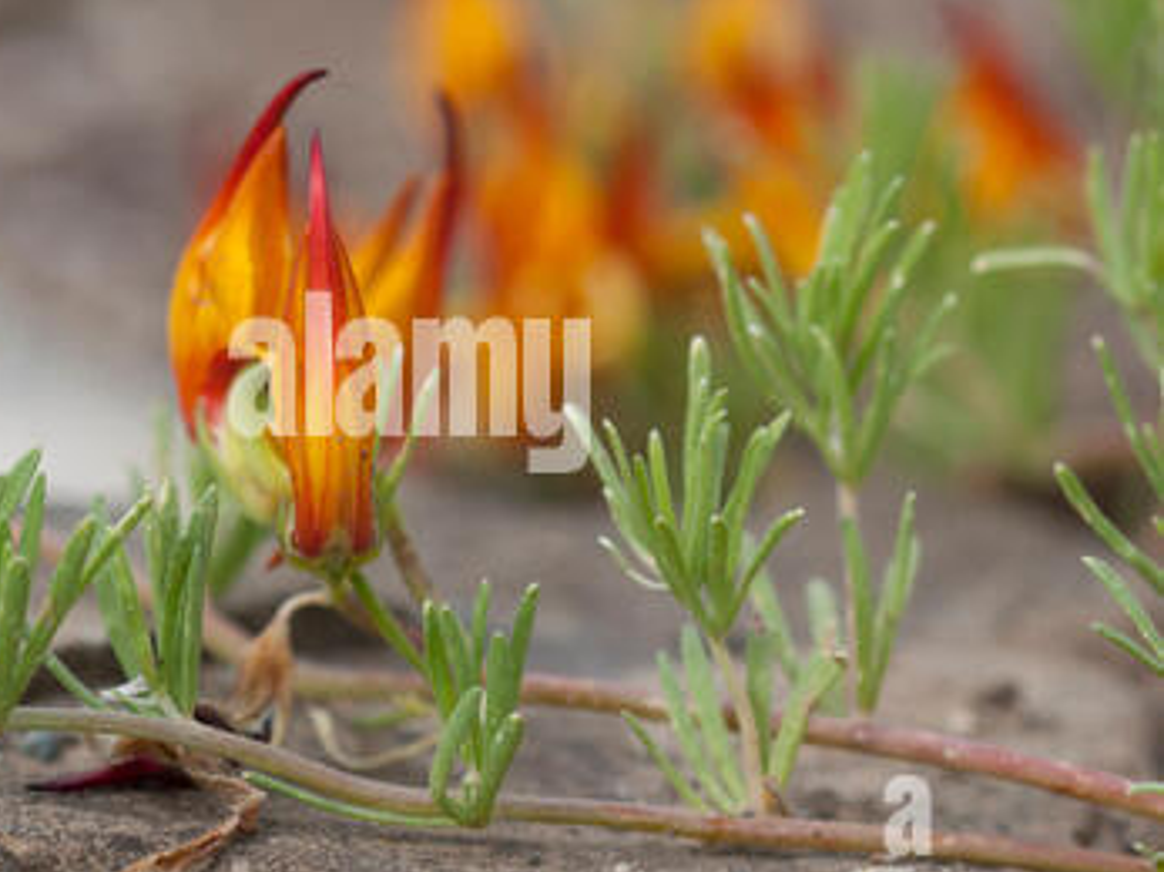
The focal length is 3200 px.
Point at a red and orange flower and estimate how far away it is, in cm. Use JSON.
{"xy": [290, 293], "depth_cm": 18.1}
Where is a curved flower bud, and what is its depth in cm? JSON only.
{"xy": [316, 400], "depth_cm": 17.9}
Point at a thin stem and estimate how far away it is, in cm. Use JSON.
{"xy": [582, 809], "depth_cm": 18.4}
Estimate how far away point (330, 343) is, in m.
0.178
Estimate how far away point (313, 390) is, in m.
0.179
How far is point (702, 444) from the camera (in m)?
0.180
